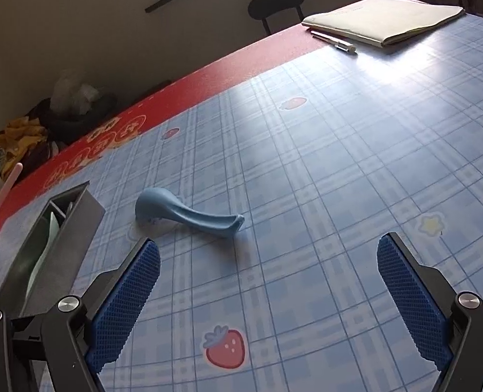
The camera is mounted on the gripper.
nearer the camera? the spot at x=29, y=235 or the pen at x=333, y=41 It's the spot at x=29, y=235.
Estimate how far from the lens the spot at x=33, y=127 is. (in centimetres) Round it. About 96 centimetres.
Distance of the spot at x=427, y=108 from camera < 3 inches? No
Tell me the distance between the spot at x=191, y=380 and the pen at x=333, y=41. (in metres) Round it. Approximately 0.43 metres.
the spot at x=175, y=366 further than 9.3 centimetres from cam Yes
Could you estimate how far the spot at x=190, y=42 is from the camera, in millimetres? I'd say 1177 millimetres.
